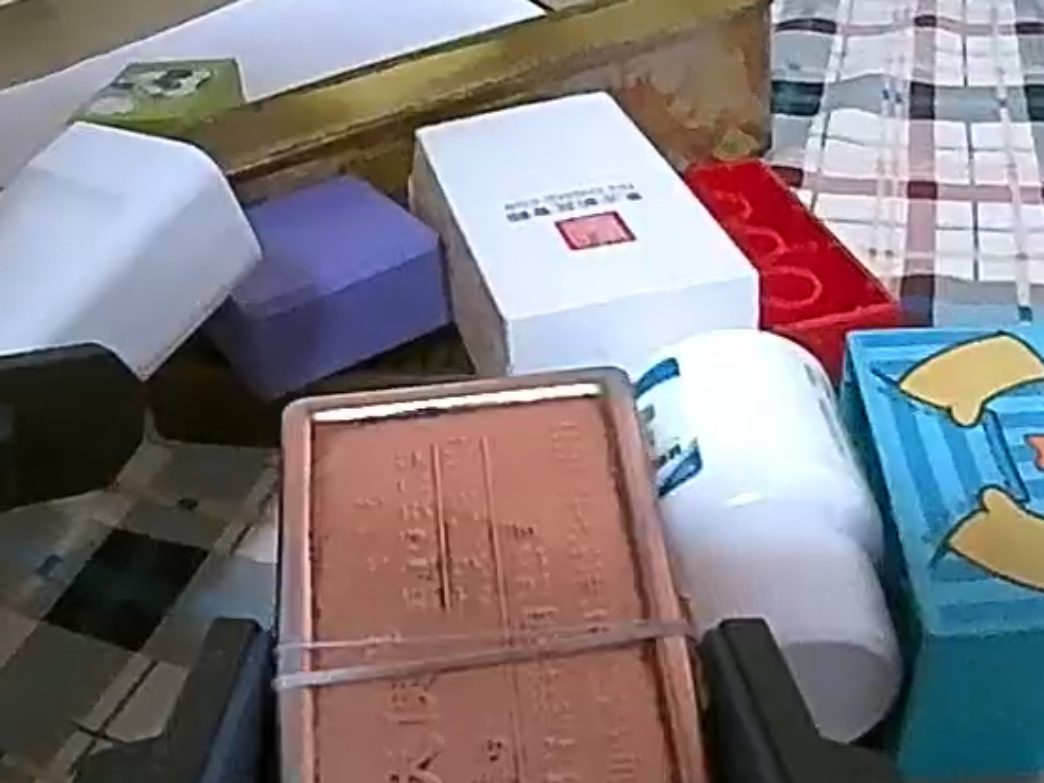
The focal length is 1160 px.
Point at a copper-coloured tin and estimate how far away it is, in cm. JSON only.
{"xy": [507, 693], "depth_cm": 11.0}
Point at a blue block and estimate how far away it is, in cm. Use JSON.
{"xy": [1027, 560], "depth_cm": 12.9}
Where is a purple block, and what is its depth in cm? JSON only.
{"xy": [328, 277], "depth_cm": 19.7}
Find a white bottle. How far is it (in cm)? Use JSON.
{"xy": [772, 541], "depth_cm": 13.9}
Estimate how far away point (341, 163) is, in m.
0.227
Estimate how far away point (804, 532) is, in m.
0.140
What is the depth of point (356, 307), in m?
0.197
